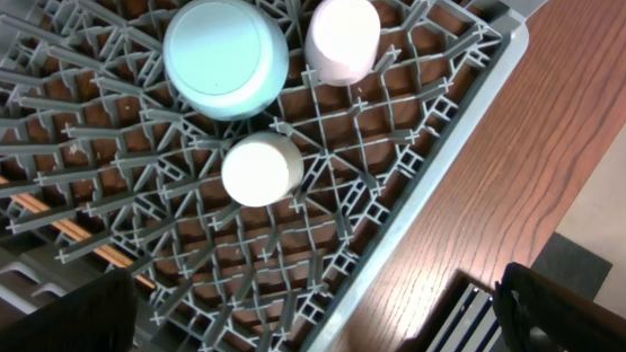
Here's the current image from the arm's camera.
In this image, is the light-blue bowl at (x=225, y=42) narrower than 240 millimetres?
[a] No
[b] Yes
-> b
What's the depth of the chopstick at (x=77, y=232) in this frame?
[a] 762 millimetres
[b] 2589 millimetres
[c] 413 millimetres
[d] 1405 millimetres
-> c
